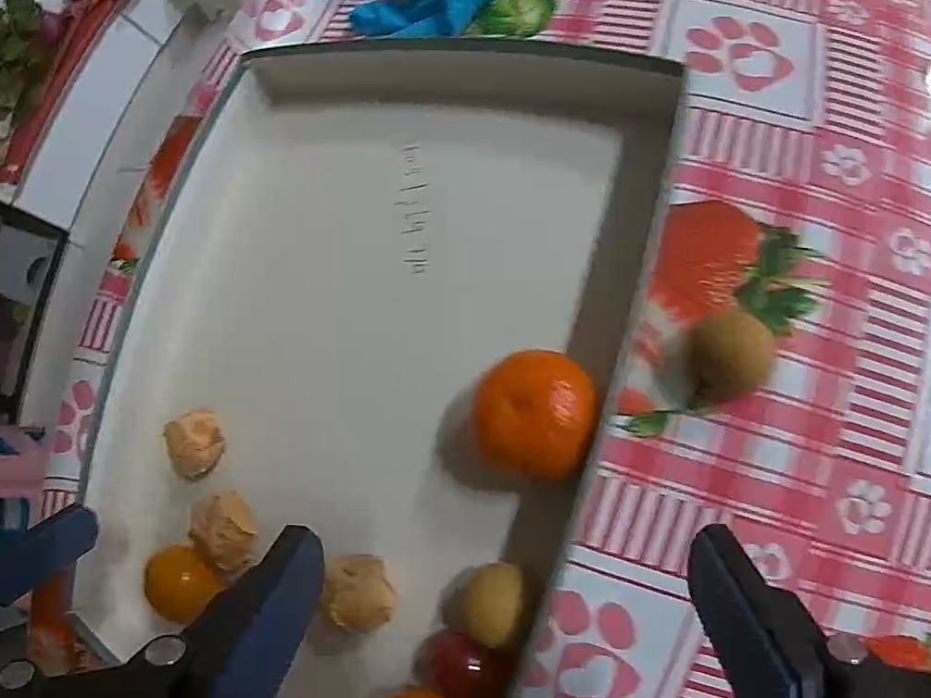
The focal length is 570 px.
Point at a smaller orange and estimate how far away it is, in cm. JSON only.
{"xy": [535, 399], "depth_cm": 15.9}
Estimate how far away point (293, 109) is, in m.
0.250
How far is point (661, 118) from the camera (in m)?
0.193
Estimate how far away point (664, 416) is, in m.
0.184
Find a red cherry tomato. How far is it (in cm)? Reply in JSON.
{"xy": [473, 675], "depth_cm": 16.6}
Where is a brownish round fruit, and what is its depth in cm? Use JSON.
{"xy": [731, 349], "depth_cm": 16.2}
